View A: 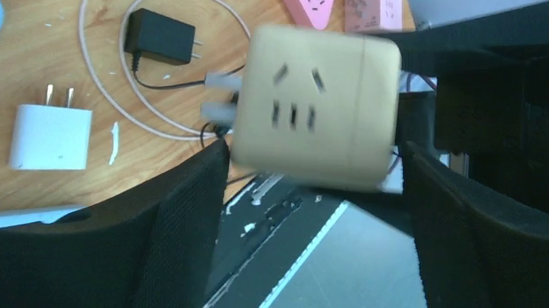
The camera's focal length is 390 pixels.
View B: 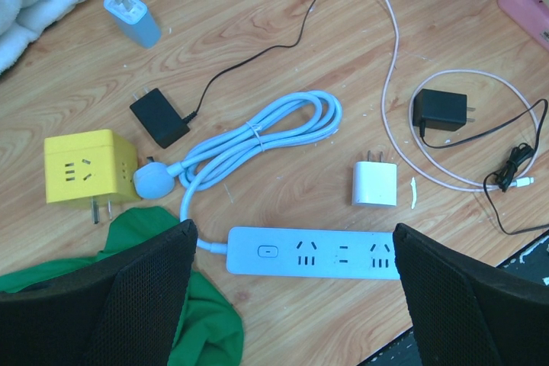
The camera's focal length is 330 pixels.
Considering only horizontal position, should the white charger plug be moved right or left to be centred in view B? Left
